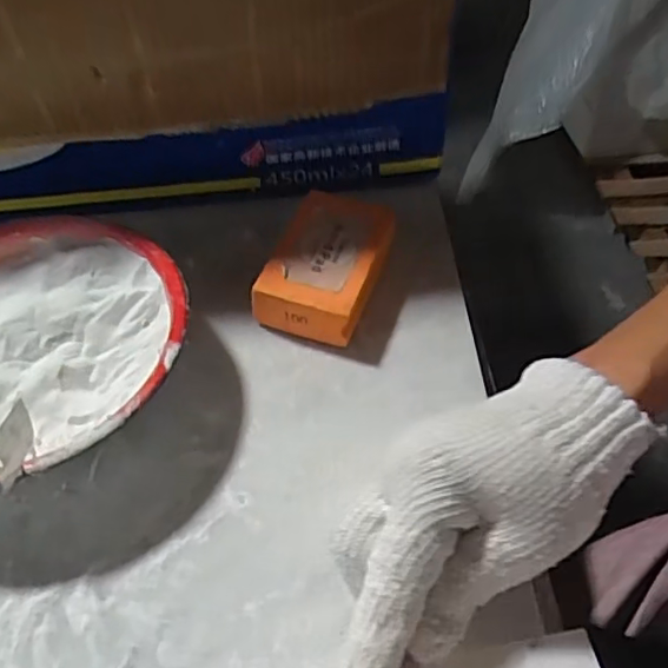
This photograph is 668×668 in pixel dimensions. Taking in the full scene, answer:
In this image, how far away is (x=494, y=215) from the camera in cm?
155.0

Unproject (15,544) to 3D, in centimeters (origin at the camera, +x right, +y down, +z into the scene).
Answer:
(-14.9, 9.9, 31.9)

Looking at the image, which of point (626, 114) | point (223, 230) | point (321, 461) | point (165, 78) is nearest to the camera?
point (321, 461)

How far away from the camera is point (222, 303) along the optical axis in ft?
1.37

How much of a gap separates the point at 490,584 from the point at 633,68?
50.98 inches

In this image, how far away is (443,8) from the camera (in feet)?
1.24

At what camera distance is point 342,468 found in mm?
341

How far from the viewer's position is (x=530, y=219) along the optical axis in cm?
155.2

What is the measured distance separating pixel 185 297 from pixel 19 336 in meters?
0.09

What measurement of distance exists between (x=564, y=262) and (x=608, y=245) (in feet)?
0.34

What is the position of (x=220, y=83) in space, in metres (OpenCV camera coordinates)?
(-0.065, -0.145, 0.394)

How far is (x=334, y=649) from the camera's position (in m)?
0.28

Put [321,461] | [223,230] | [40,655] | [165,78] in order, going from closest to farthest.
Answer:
[40,655], [321,461], [165,78], [223,230]

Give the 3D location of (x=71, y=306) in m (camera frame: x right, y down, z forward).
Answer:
(-0.142, -0.014, 0.368)

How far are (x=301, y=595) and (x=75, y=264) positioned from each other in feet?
0.71

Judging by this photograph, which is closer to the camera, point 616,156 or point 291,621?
point 291,621

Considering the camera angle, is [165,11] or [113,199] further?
[113,199]

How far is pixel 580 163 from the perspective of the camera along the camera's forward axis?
1454 millimetres

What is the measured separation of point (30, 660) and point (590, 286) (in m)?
1.61

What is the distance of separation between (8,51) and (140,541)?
0.27 meters

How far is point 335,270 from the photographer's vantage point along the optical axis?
0.39m

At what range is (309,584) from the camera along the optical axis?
0.30 meters
